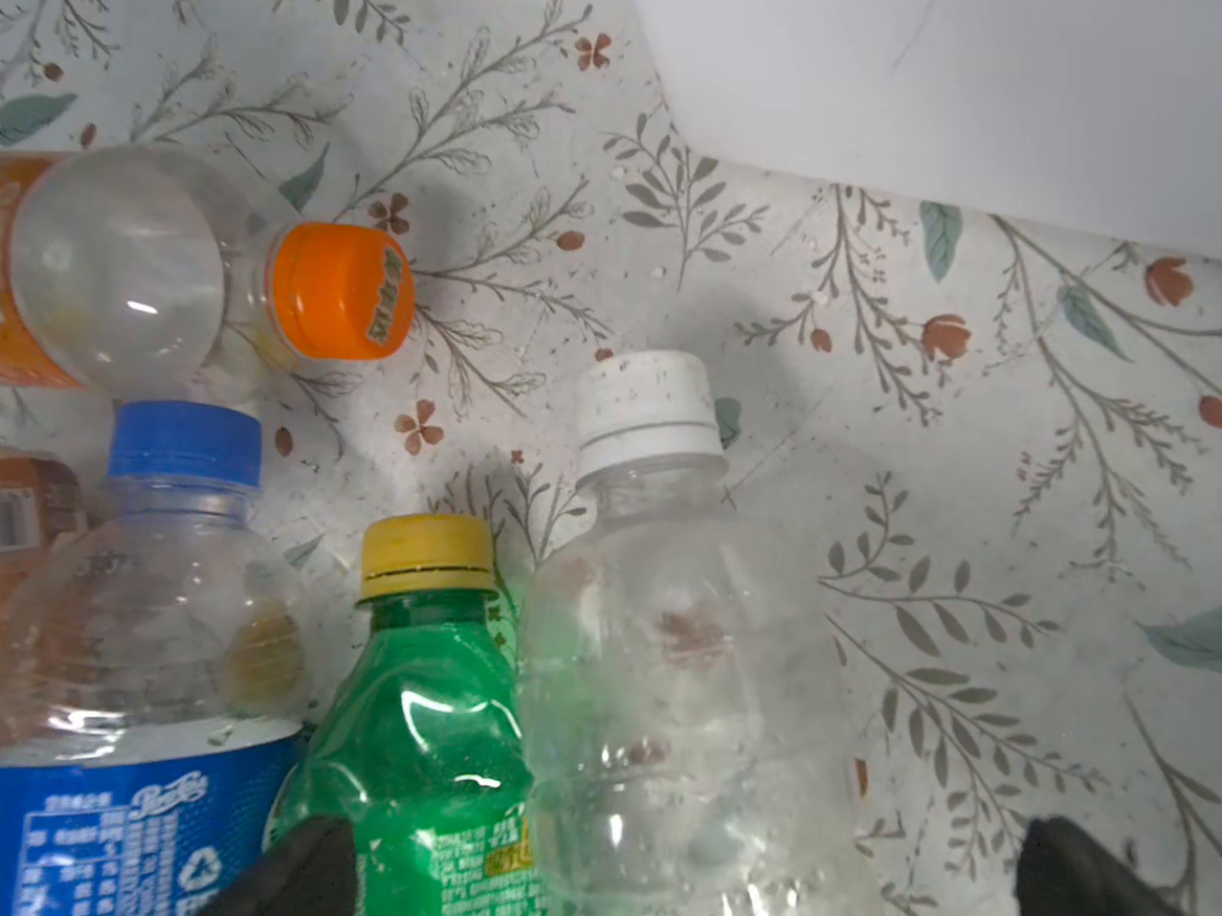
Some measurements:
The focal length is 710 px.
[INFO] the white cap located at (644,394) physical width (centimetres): 2.7
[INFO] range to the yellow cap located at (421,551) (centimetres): 16.1
